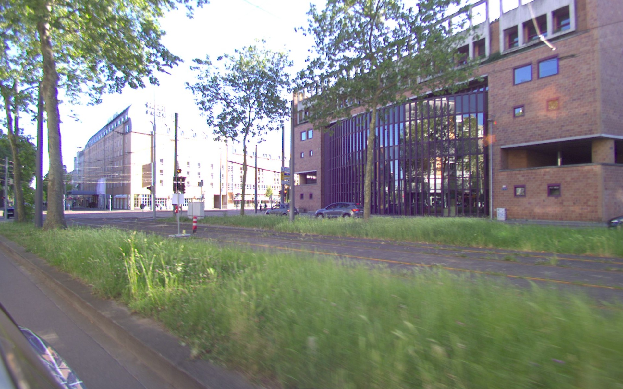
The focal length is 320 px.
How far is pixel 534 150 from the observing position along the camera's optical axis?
98.2 feet

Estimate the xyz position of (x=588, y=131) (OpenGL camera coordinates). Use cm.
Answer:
(2056, 443, -2365)

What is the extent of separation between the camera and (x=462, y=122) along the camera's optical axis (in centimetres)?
3062

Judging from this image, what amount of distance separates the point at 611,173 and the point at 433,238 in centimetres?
2122

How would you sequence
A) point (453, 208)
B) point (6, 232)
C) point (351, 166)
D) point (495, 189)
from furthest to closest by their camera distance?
point (351, 166) → point (453, 208) → point (495, 189) → point (6, 232)

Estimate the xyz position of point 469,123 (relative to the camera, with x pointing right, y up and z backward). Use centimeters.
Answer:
(1530, 643, -3036)

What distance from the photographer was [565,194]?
2469cm

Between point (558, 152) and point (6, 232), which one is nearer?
point (6, 232)

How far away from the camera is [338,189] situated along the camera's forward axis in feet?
137

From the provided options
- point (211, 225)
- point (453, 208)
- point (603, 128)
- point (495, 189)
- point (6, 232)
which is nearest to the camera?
point (6, 232)

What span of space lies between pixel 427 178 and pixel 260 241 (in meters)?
24.7

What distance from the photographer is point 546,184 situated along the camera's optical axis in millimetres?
25628

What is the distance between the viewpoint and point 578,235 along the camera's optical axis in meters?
10.1

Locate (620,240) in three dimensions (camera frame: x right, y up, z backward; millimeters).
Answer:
(8268, -1203, -8528)

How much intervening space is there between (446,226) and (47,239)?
13.4m

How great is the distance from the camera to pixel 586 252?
8678mm

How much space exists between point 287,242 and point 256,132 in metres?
16.9

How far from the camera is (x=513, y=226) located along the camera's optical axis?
11.4m

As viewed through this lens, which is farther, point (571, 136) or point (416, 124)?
point (416, 124)

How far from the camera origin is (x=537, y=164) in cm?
3055

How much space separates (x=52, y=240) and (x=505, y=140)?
103 feet

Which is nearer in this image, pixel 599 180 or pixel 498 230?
pixel 498 230

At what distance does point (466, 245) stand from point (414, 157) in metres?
23.9
